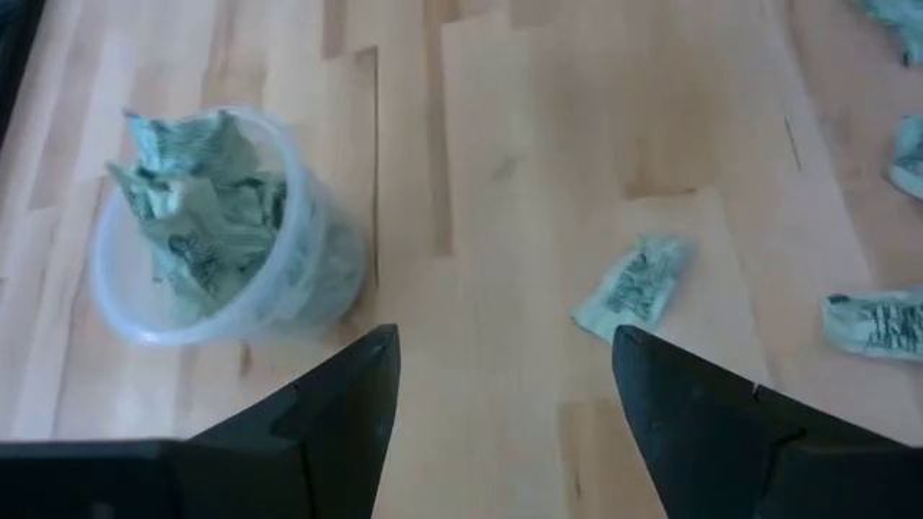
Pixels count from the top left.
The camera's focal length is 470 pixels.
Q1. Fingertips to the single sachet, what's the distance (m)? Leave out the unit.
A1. 0.118

